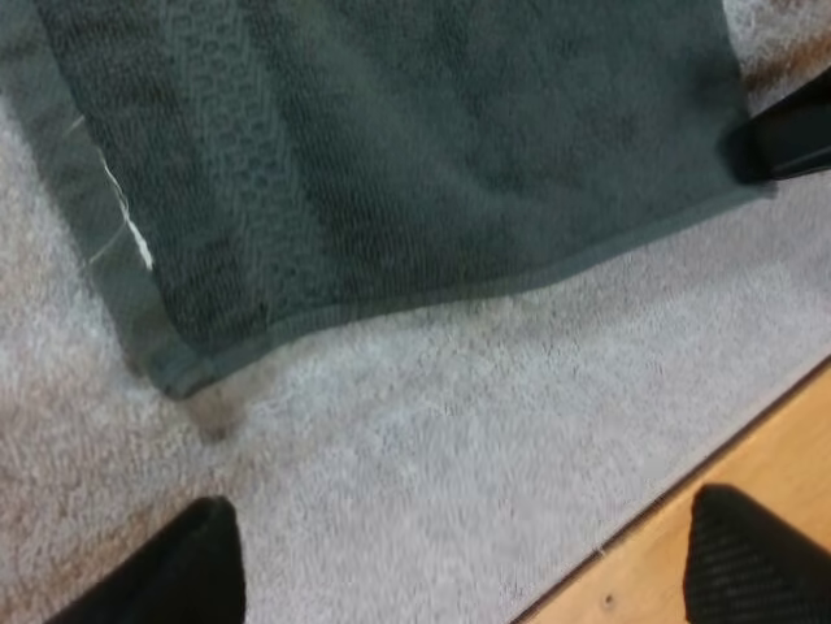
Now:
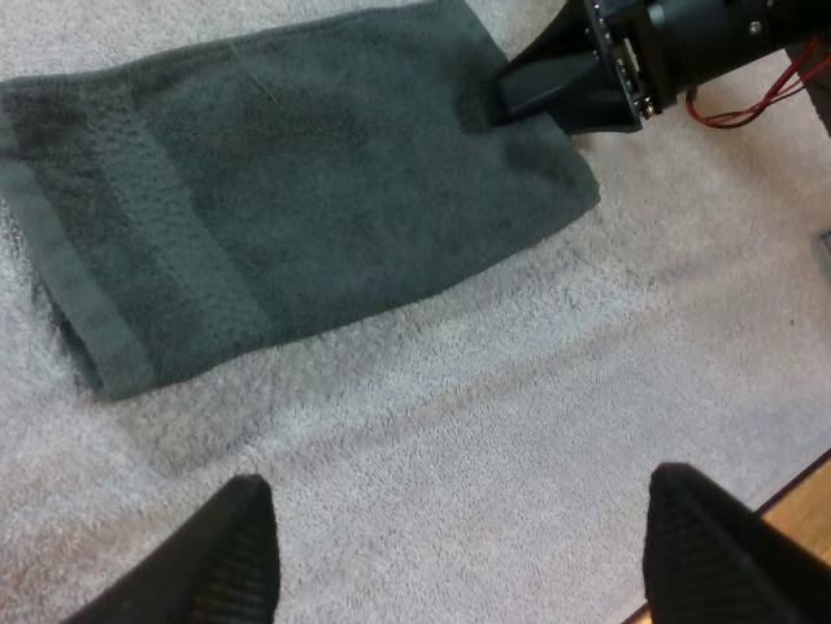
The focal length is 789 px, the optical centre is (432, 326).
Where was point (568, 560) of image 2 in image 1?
[693, 355]
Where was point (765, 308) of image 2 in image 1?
out of view
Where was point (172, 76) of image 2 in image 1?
out of view
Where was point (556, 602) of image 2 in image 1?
[678, 402]
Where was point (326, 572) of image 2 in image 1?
[420, 377]
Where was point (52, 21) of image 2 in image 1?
out of view
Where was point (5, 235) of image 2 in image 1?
out of view
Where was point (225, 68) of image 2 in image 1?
out of view
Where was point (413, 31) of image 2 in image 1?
out of view
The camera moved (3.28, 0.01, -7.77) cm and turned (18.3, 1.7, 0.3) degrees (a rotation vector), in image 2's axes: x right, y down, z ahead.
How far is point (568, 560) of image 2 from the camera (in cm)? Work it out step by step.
Same point in image 1: (693, 355)
Lens distortion: small
With the camera's turn undone = (693, 355) rotated by (-18.3, -1.7, -0.3) degrees = (684, 616)
Shift in x = 684 - 568 = 116 px
Pixels from centre = 684 - 432 = 252 px
Depth = (focal length * move right - pixels from centre * move ahead) / shift = (789 * 3.28 - 252 * (-7.77)) / 116 = (2587.92 - (-1958.04)) / 116 = 4545.96 / 116 = 39.2 cm
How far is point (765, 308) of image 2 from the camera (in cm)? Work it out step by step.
Same point in image 1: out of view, so can't triangulate
Depth by eye ≈ 51.6 cm
